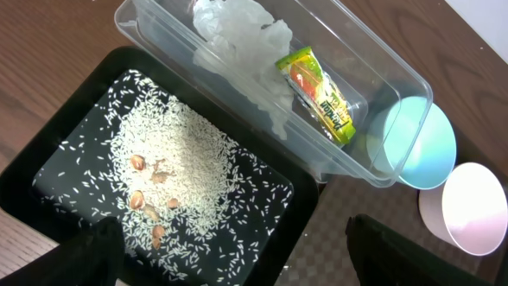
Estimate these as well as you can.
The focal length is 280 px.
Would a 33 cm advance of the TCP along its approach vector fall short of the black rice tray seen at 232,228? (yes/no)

no

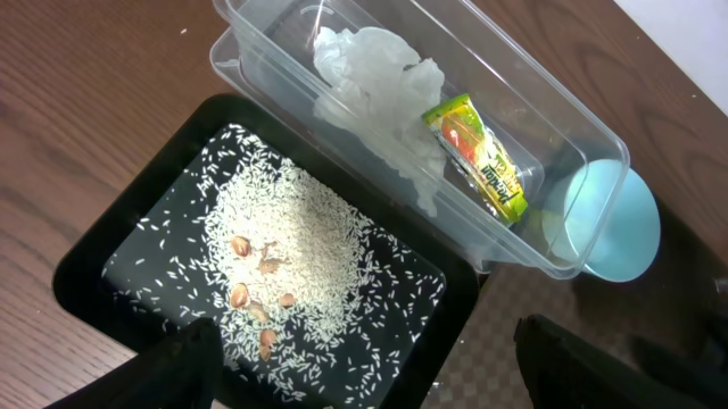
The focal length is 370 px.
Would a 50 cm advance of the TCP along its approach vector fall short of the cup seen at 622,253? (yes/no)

no

